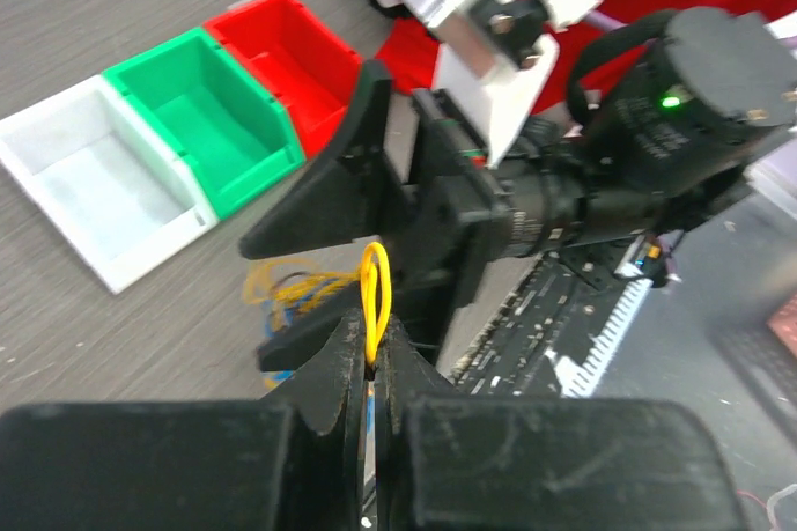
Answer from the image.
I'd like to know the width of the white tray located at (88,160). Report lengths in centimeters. About 12.3 cm across.
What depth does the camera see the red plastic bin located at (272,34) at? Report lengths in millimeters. 629 mm, roughly.
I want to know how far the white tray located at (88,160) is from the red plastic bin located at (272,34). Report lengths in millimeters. roughly 269 mm
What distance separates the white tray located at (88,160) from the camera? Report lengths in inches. I'd estimate 21.0 in.
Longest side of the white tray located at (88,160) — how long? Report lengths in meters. Looks like 0.186 m.
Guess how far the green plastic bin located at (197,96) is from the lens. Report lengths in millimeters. The camera is 596 mm from the green plastic bin located at (197,96).
